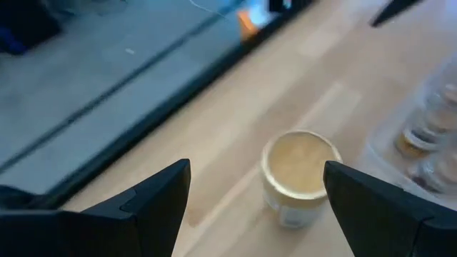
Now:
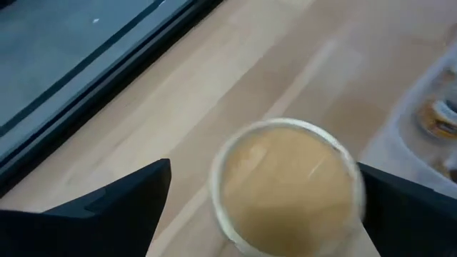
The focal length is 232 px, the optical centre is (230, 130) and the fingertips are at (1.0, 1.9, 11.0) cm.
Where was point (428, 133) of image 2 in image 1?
[403, 153]
